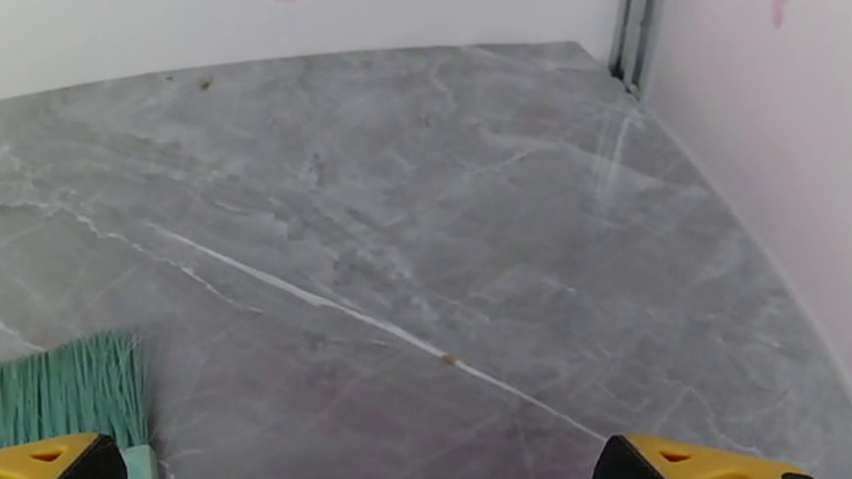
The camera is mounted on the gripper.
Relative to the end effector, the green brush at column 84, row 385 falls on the left.
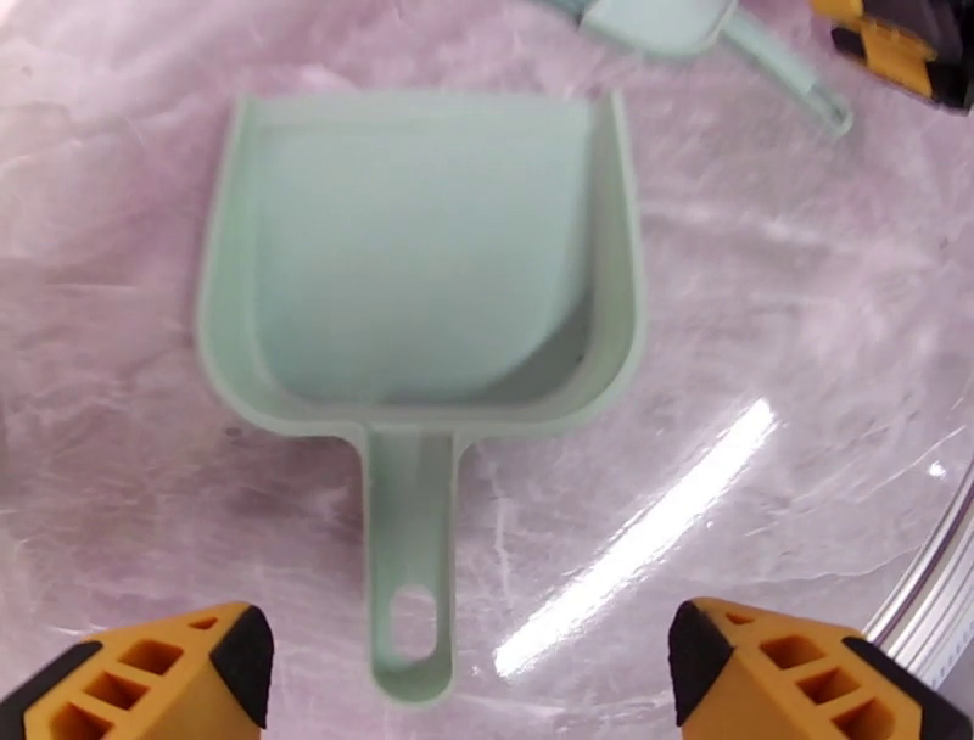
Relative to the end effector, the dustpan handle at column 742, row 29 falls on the right.
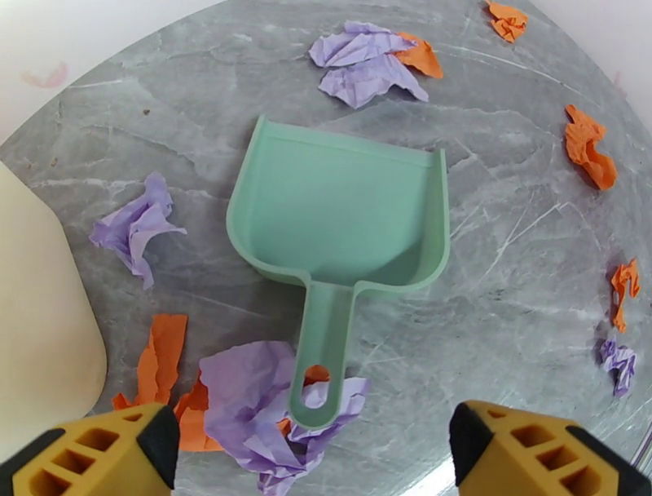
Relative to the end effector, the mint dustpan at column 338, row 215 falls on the right.
